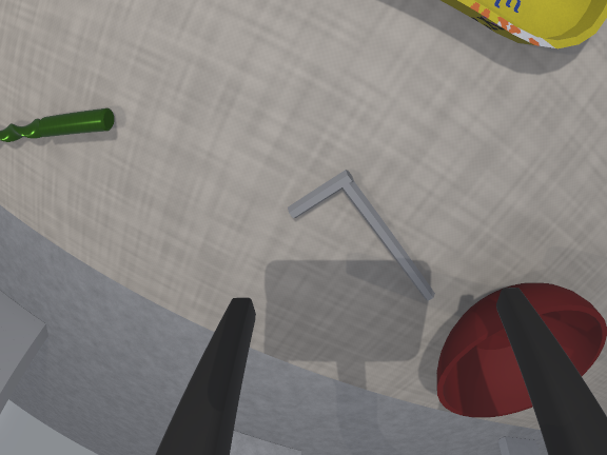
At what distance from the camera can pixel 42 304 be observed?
1392 millimetres

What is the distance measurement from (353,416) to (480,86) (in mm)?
1703

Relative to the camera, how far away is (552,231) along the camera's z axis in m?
0.136

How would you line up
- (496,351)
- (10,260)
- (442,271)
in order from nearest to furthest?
(442,271) → (496,351) → (10,260)

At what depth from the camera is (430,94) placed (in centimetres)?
11.5

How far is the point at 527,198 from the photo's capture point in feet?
0.427

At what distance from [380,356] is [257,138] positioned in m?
0.143

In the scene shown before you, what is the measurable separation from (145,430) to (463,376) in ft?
8.505

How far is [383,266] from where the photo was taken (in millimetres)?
159

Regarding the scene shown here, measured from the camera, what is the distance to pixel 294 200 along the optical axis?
0.146 metres

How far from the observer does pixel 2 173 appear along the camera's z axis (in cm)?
16.0

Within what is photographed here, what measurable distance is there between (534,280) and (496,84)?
10.7cm

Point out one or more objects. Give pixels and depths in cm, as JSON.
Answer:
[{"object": "bowl", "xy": [493, 359], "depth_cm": 17.6}, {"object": "hex key", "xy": [370, 217], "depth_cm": 14.0}]

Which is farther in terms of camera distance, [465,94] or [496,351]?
[496,351]

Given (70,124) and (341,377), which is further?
(341,377)

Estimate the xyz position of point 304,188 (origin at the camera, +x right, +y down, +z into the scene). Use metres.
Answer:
(0.000, -0.016, 0.143)

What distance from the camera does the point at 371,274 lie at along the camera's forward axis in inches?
6.37

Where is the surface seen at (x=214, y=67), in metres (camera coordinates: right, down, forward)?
(-0.036, -0.061, 0.121)
